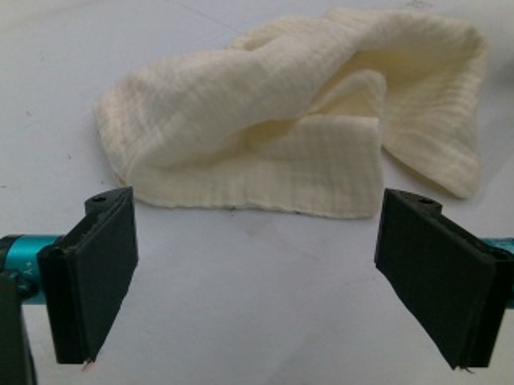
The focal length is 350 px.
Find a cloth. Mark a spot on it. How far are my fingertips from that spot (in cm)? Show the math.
Where the fingertips would meet: at (253, 215), depth ~ 11.4 cm
Cloth: at (301, 121), depth ~ 18.4 cm
Ahead = object depth - fingertip depth = 18.4 - 11.4 = 7.0 cm
Right of the fingertips ~ 3.1 cm
Down from the fingertips ~ -4.5 cm
Straight-line distance = sqrt(ahead**2 + right**2 + down**2) = sqrt(7.0**2 + 3.1**2 + (-4.5)**2) = 8.9 cm
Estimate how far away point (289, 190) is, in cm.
19.4
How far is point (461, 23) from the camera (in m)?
0.20
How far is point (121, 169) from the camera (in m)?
0.19
